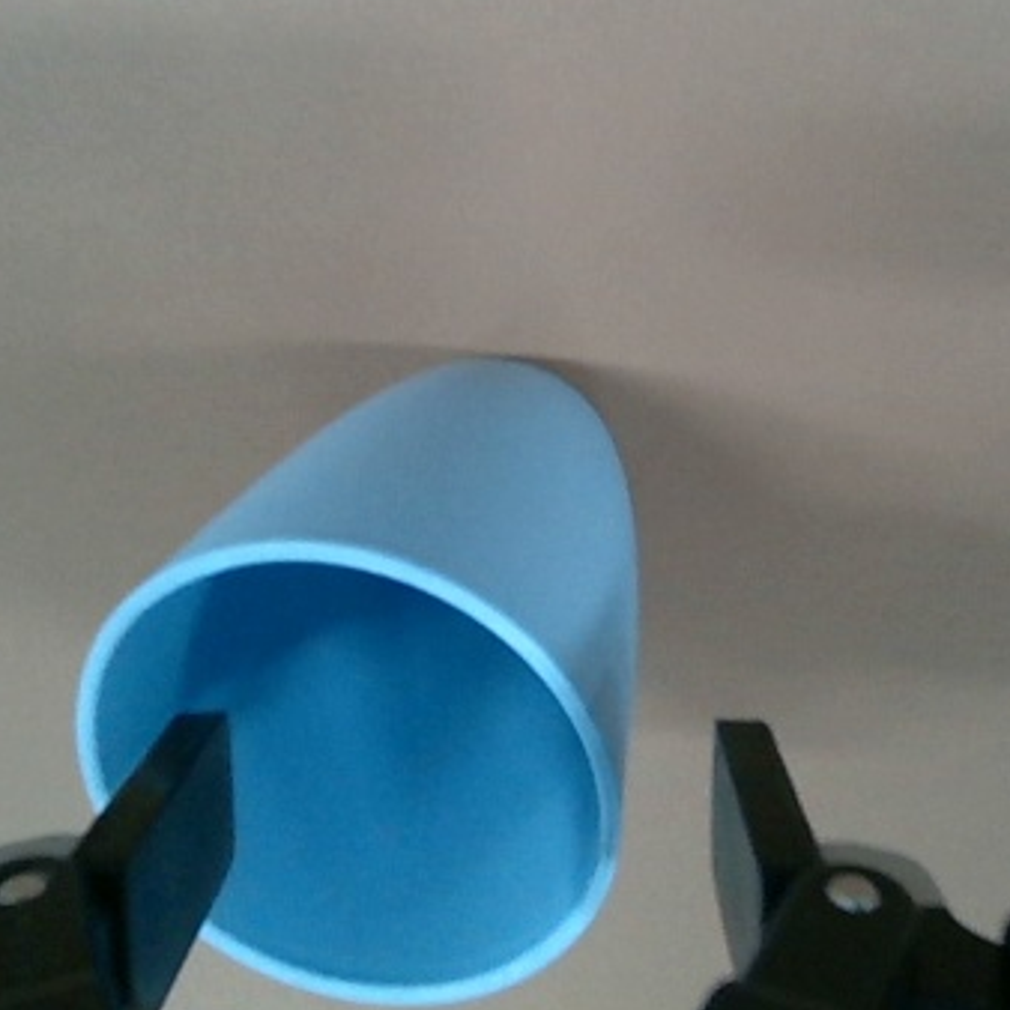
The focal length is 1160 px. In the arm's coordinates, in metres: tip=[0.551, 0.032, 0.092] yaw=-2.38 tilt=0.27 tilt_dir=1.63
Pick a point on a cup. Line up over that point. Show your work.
Cup: at (404, 617)
Spot straight below the gripper: (578, 482)
Error right in the picture ≈ -0.027 m
Error up in the picture ≈ -0.008 m
Picture right, in the arm's axes = (cos(yaw), sin(yaw)) = (cos(-2.38), sin(-2.38)) = (-0.724, -0.690)
Picture up, in the arm's axes = (-sin(yaw), cos(yaw)) = (0.690, -0.724)
Move = error right × picture right + error up × picture up = -0.027 × (-0.724, -0.690) + (-0.008) × (0.690, -0.724) = (0.014, 0.024) m
Target = tip + move = (0.551, 0.032) + (0.014, 0.024) = (0.565, 0.056) m
Length of the move = √(0.014² + 0.024²) = 0.028 m
Lined up to begin with (within 0.02 m)? 0.028 ≥ 0.02, so no
